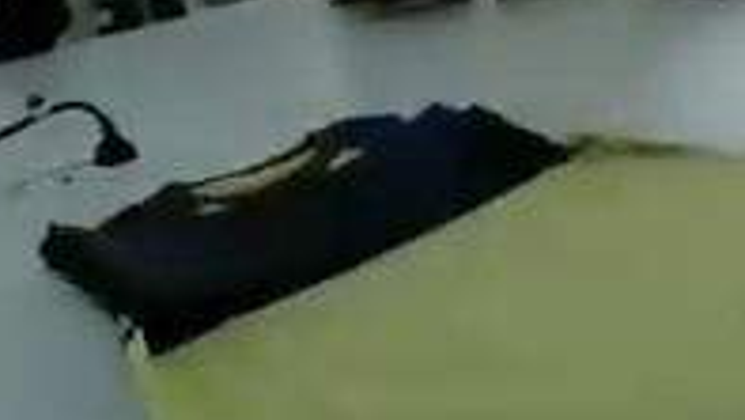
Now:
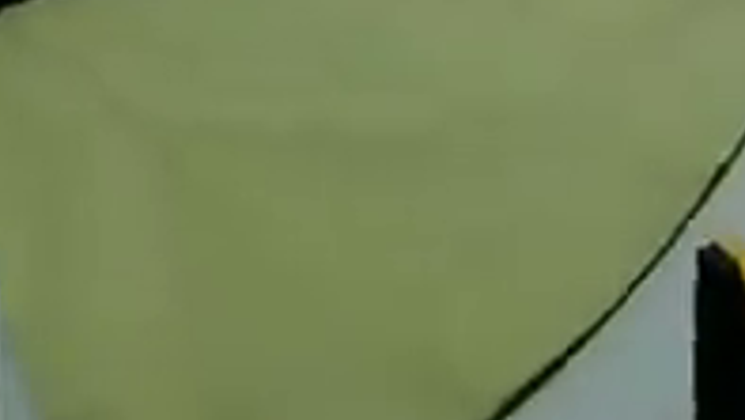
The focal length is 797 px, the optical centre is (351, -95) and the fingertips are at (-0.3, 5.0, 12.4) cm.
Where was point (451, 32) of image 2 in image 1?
[601, 317]
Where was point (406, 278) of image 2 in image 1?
out of view
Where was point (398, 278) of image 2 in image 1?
out of view
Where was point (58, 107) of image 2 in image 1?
[279, 406]
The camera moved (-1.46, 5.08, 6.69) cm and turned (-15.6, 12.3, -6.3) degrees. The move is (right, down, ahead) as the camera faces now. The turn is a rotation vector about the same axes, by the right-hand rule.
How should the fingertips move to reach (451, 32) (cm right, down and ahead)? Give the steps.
Same point in image 1: (601, 317)
Lens distortion: too large to triangulate
Depth by eye ≈ 28.8 cm
Right of the camera = (x − centre x) × depth / focal length = (451 − 351) × 28.8 / 797 = 3.6 cm
Down from the camera = (y − centre y) × depth / focal length = (32 − (-95)) × 28.8 / 797 = 4.6 cm
Offset = (right, down, depth) − fingertips = (3.6, 4.6, 28.8) − (-0.3, 5.0, 12.4) = (3.9, -0.4, 16.4) cm
Is that point where the fingertips would close? no
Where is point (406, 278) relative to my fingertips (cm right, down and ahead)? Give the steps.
Same point in image 1: out of view, so can't triangulate
Depth by eye ≈ 17.4 cm
Right of the camera ≈ 1.3 cm
Down from the camera ≈ 8.8 cm
Offset = (right, down, depth) − fingertips = (1.3, 8.8, 17.4) − (-0.3, 5.0, 12.4) = (1.6, 3.8, 5.0) cm
Is that point where the fingertips would close? no
